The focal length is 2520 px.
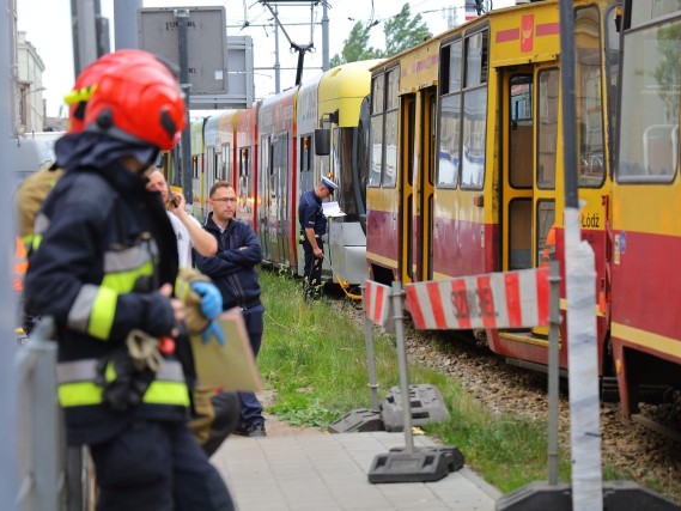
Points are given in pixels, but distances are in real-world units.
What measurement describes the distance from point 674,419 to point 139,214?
1037cm

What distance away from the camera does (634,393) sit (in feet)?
46.8

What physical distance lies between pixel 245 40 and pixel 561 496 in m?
46.3

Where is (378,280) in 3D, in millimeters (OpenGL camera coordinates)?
(480, -315, -31590)

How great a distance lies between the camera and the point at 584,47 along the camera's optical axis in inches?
710

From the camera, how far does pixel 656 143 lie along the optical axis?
13.5 meters

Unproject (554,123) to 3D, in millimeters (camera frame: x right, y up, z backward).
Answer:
(1647, 1012, -19366)

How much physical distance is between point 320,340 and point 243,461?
10146mm

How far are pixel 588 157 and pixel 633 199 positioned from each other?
3.91 meters

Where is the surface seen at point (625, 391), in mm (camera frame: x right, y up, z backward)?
(1602, -767, -14171)

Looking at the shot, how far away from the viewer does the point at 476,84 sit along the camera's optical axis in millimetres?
21835

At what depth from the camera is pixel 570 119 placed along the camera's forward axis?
1008cm

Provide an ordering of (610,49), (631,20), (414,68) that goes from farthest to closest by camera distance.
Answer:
(414,68)
(610,49)
(631,20)

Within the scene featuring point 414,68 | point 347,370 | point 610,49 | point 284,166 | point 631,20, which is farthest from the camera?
point 284,166

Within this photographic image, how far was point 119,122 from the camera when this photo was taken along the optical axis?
715 centimetres

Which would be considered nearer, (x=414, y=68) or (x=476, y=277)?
(x=476, y=277)

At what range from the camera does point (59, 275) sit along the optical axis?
6.86 metres

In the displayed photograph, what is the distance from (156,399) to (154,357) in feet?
0.41

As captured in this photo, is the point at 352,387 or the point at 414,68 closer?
the point at 352,387

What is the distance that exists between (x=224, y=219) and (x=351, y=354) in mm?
6583

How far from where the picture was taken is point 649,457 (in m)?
15.3

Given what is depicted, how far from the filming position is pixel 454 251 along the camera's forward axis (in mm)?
22825

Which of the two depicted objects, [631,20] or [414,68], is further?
[414,68]
